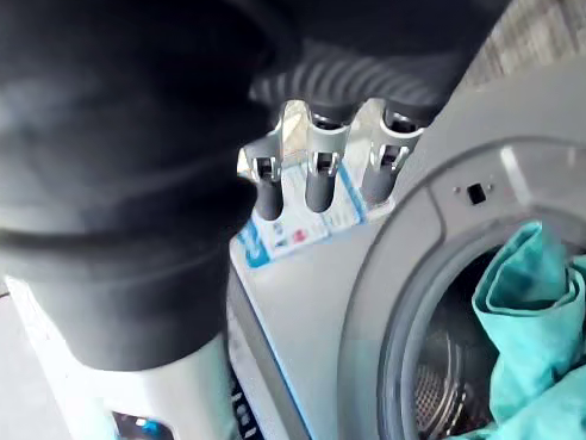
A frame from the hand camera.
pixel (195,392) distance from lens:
0.07 m
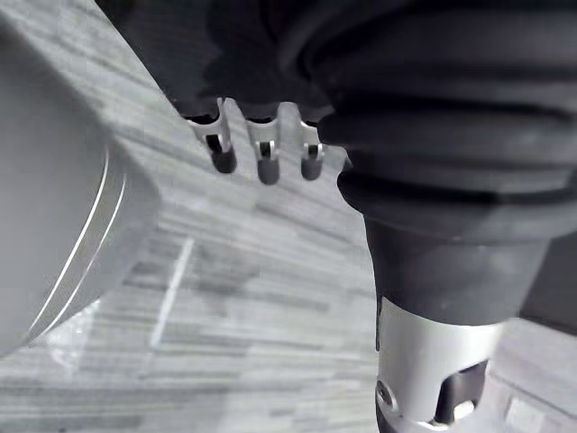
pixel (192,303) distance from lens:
0.63 m
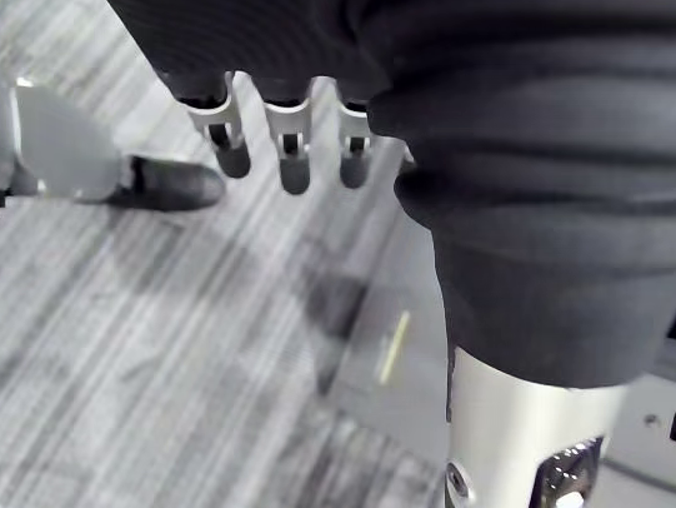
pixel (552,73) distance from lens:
0.04 m
